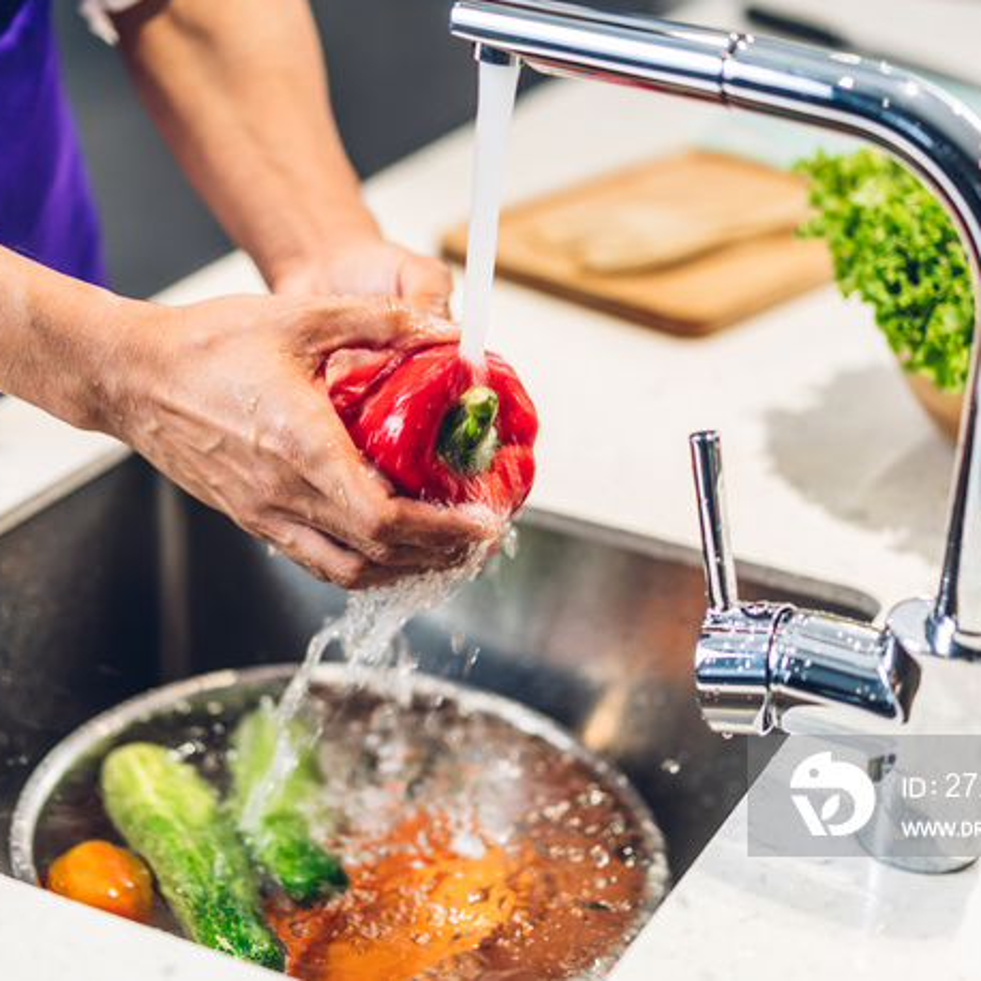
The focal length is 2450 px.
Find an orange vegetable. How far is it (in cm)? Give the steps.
Pixel: (103, 879)
Edge pixels: (54, 862), (153, 896)
Size in the image = √((153 - 54)² + (896 - 862)²) = 105 px
Actual size ≈ 4.8 cm
Depth = focal length · actual size / size in the image = 2450 · 4.8 / 105 = 112.0 cm
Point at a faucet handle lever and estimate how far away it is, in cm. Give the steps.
Pixel: (714, 519)
Edge pixels: (703, 431), (725, 609)
Size in the image = √((725 - 703)² + (609 - 431)²) = 179 px
Actual size ≈ 7.1 cm
Depth = focal length · actual size / size in the image = 2450 · 7.1 / 179 = 97.2 cm
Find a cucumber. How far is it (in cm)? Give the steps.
Pixel: (189, 851)
Edge pixels: (121, 746), (275, 969)
Size in the image = √((275 - 121)² + (969 - 746)²) = 271 px
Actual size ≈ 12.6 cm
Depth = focal length · actual size / size in the image = 2450 · 12.6 / 271 = 113.9 cm
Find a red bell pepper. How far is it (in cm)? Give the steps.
Pixel: (442, 425)
Edge pixels: (335, 382), (532, 463)
Size in the image = √((532 - 335)² + (463 - 382)²) = 213 px
Actual size ≈ 9.1 cm
Depth = focal length · actual size / size in the image = 2450 · 9.1 / 213 = 104.7 cm
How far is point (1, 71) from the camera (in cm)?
131.1
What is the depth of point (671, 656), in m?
1.258
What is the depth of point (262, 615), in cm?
135.8
